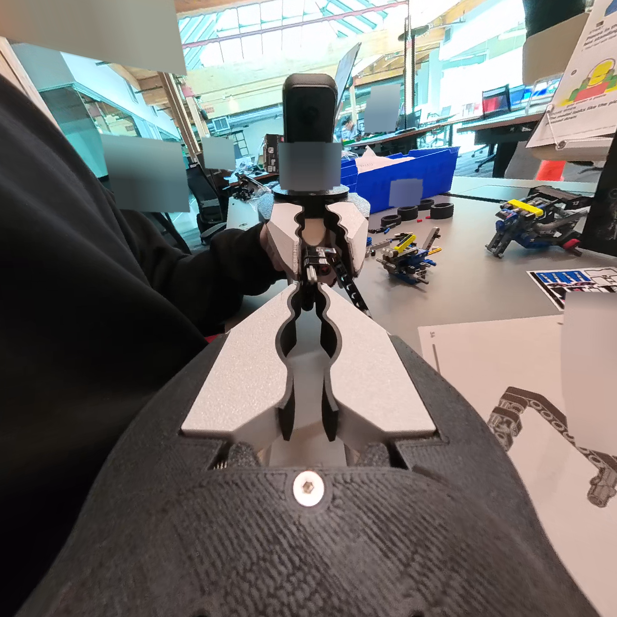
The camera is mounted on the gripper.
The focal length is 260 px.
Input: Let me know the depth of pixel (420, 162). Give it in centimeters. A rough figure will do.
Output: About 63cm
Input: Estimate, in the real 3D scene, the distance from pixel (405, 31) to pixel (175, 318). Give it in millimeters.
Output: About 4126mm
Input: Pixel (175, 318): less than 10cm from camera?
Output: No
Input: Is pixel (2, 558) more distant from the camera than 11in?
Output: No
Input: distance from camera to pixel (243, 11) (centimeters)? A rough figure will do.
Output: About 437cm
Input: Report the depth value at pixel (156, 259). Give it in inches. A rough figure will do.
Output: About 13in
